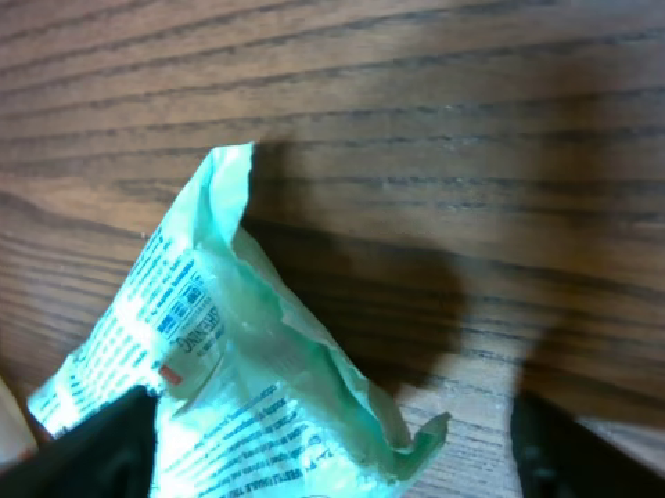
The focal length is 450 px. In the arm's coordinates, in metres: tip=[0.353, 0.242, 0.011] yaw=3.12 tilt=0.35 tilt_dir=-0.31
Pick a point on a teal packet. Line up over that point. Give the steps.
Teal packet: at (280, 426)
Where the gripper would land: (344, 411)
Error right in the image ≈ -0.011 m
Error up in the image ≈ 0.000 m
Image right, in the arm's axes = (cos(yaw), sin(yaw)) = (cos(3.12), sin(3.12)) = (-1.000, 0.022)
Image up, in the arm's axes = (-sin(yaw), cos(yaw)) = (-0.022, -1.000)
Move = error right × image right + error up × image up = -0.011 × (-1.000, 0.022) + 0.000 × (-0.022, -1.000) = (0.011, 0.000) m
Goal = tip + move = (0.353, 0.242) + (0.011, 0.000) = (0.364, 0.242) m
Distance to move = √(0.011² + 0.000²) = 0.011 m
Lined up before moving (within 0.02 m)? 0.011 < 0.02, so yes
